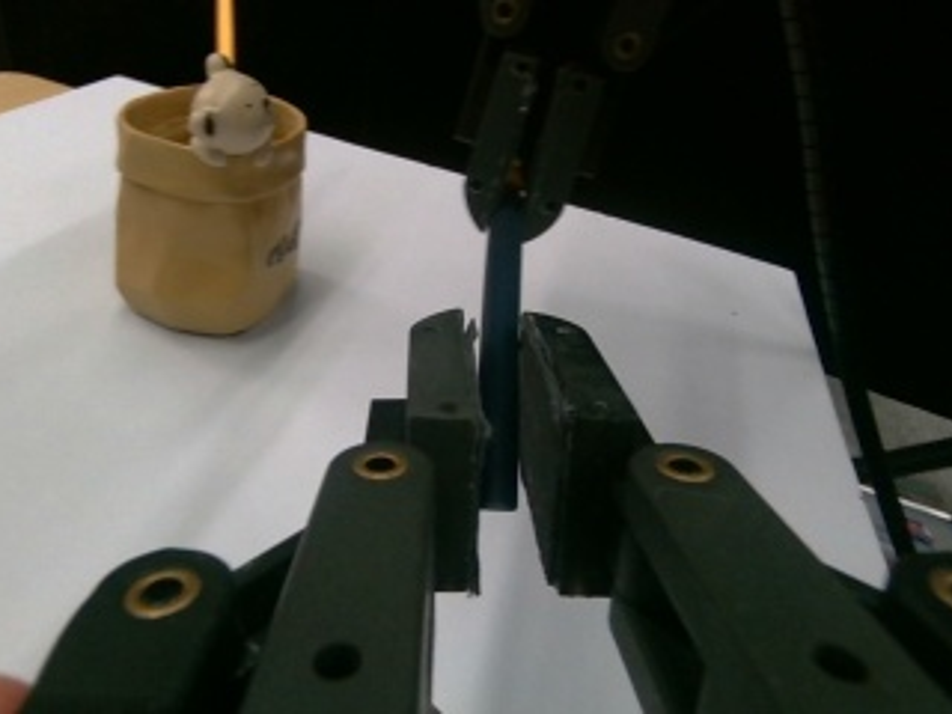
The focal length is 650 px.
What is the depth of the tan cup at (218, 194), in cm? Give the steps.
Actual span ~ 6.8 cm
Edges: (120, 194), (301, 194)
Span in pixels = 301 - 120 = 181 px
Depth = focal length * actual span / span in pixels = 650 * 6.8 / 181 = 24.4 cm
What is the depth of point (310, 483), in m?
0.22
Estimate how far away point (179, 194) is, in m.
0.23
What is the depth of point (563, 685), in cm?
17.9
